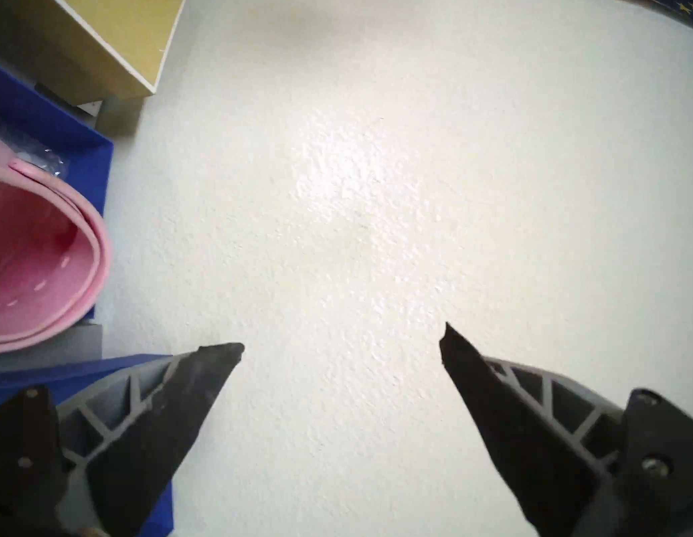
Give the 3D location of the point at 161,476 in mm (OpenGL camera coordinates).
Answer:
(-46, -52, -72)

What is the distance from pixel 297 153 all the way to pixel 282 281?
133 millimetres

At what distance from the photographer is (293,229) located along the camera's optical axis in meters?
0.312

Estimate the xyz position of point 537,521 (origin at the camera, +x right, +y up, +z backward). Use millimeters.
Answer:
(44, -58, -64)

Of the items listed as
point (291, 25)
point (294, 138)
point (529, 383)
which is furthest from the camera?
point (291, 25)

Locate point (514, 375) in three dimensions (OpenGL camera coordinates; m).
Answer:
(0.045, -0.029, -0.084)

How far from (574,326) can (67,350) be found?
408 millimetres

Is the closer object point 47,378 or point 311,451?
point 47,378

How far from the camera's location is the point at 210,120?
0.345m

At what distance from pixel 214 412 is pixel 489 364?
27.5 cm

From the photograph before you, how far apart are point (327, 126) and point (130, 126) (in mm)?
245

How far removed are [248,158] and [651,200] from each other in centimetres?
41.7

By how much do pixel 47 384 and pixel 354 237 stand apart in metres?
0.249

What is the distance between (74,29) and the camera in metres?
0.185

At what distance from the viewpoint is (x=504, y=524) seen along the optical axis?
245 mm

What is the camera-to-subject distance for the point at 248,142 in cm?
33.5

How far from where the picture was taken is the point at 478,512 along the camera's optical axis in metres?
0.250

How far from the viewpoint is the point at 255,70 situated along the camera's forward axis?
354mm

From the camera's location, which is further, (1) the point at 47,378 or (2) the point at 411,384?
(2) the point at 411,384

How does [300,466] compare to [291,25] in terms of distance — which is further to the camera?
[291,25]

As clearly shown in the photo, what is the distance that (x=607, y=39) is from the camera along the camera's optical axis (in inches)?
12.63

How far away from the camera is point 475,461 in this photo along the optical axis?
0.259 m

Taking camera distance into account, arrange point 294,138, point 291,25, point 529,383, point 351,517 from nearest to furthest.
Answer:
point 529,383 → point 351,517 → point 294,138 → point 291,25
